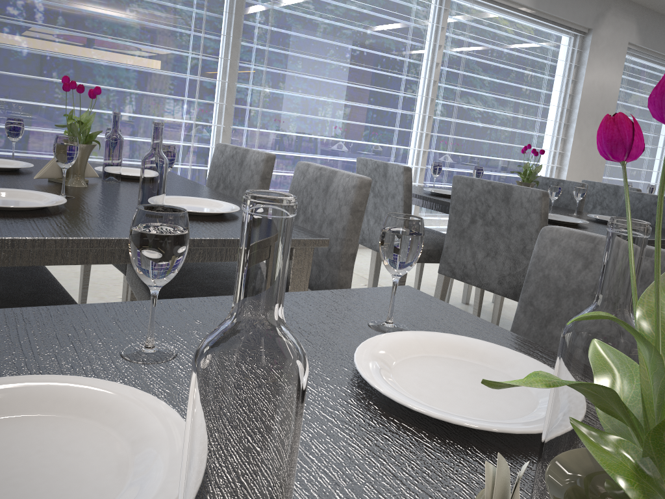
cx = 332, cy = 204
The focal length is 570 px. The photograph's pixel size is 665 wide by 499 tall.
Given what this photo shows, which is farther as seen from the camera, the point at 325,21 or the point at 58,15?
the point at 325,21

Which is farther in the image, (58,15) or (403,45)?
(403,45)

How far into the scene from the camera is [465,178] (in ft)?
6.67

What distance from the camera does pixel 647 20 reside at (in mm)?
5914

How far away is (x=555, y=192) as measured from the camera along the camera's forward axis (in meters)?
2.26

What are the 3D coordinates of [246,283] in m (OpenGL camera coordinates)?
(-0.04, -0.03, -0.24)

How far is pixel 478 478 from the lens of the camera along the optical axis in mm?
406

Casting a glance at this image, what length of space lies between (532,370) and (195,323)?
0.36 meters

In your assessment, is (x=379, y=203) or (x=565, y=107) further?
(x=565, y=107)

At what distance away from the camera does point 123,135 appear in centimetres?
346

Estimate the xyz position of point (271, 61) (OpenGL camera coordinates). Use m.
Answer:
(-0.42, 0.97, -3.89)

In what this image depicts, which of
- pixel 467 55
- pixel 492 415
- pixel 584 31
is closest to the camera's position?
pixel 492 415

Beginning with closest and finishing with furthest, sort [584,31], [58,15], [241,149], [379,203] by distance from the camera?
[241,149] < [379,203] < [58,15] < [584,31]

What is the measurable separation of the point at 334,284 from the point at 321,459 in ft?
3.30

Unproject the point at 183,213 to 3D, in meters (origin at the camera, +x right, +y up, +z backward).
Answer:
(-0.13, -0.01, -0.52)

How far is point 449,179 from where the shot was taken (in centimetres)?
501

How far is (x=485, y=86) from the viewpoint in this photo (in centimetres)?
505

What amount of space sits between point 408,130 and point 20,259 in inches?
155

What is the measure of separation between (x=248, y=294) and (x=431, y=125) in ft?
15.0

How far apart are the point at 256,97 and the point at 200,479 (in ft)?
12.4

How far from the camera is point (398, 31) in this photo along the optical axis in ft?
14.5

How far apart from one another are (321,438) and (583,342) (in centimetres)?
20

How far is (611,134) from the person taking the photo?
0.25 meters
